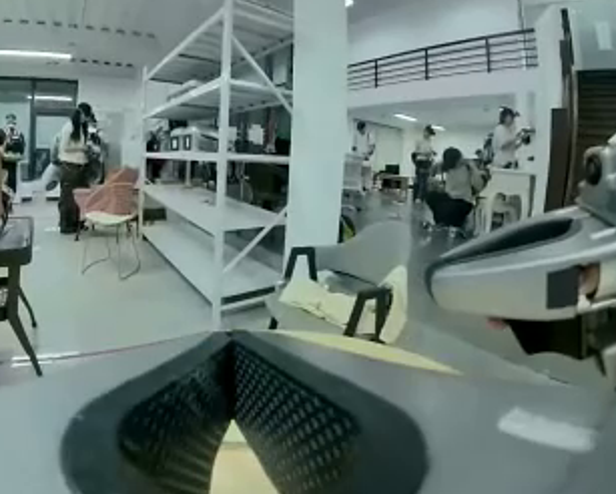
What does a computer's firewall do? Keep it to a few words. Filters network traffic
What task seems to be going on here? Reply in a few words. Unclear; people standing around a workspace
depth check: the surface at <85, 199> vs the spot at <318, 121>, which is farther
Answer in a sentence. In this photo, of the surface at <85, 199> and the spot at <318, 121>, the more distant one is the surface at <85, 199>.
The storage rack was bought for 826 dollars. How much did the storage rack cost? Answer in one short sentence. The storage rack cost 826 dollars.
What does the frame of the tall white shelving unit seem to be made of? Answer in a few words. Painted metal
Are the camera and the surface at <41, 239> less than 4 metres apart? Yes.
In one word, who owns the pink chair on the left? Unknown
